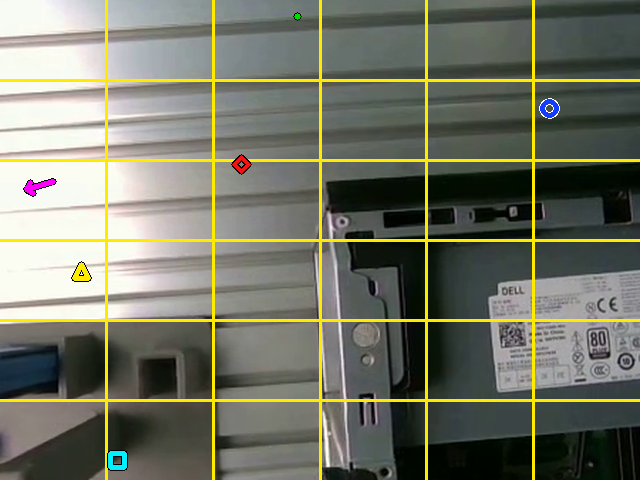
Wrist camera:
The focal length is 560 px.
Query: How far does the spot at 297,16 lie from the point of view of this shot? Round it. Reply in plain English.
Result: Roughly 40 centimeters from the viewpoint.
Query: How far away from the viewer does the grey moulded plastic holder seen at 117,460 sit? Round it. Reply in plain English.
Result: About 35 centimeters.
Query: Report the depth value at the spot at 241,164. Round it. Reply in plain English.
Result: I'd say 38 centimeters.
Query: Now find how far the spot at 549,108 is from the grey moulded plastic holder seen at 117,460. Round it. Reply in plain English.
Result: Around 37 centimeters, point to point.
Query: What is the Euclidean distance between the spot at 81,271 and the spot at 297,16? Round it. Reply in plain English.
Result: Roughly 23 centimeters.
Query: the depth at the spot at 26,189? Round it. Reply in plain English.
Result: Roughly 38 centimeters from the viewpoint.
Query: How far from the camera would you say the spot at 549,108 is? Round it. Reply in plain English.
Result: It's 39 centimeters away.
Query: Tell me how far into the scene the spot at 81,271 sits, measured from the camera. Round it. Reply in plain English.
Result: It's roughly 37 centimeters from the lens.
